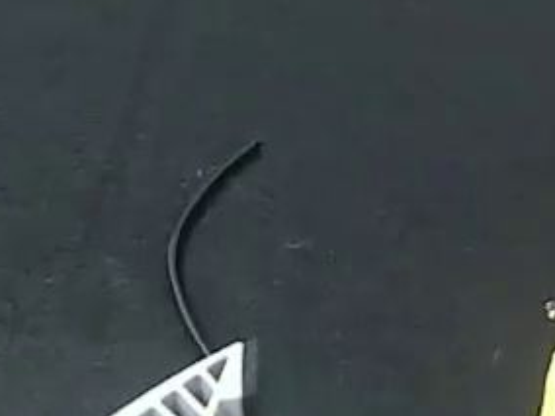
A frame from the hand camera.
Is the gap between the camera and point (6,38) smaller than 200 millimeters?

Nope.

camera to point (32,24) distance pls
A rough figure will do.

331 millimeters.

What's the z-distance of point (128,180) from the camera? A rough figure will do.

288 millimeters.

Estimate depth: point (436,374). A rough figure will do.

250 millimeters.

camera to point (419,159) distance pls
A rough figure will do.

299 millimeters.

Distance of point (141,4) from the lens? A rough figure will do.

341 millimeters.

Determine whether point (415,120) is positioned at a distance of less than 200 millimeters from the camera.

Nope.

